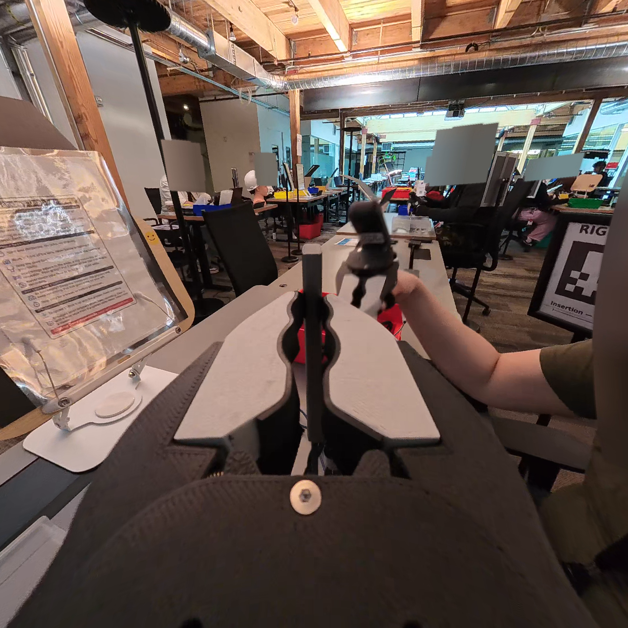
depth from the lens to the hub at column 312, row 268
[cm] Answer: 11.8 cm
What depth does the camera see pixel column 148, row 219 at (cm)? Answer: 245.7 cm
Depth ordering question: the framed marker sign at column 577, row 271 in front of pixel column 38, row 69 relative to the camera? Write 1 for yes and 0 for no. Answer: 1
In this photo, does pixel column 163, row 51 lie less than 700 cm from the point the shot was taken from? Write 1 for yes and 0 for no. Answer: 1
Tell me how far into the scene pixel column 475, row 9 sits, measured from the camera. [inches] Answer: 166.3 in
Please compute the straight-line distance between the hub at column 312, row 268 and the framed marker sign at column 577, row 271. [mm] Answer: 903 mm
